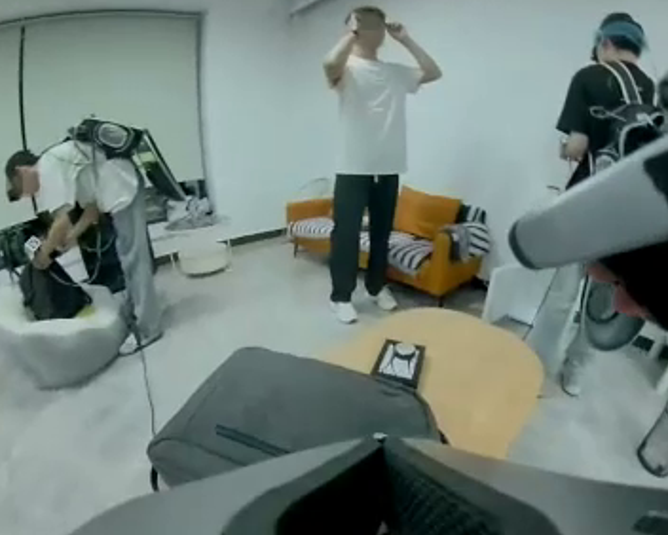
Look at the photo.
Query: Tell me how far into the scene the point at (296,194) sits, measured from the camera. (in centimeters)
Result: 356.7cm
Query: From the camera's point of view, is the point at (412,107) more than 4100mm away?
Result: no
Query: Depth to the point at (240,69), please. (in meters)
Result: 2.762m
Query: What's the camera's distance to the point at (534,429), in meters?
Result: 0.835m
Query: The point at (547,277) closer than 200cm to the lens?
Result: yes
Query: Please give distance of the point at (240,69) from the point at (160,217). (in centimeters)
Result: 171.4cm
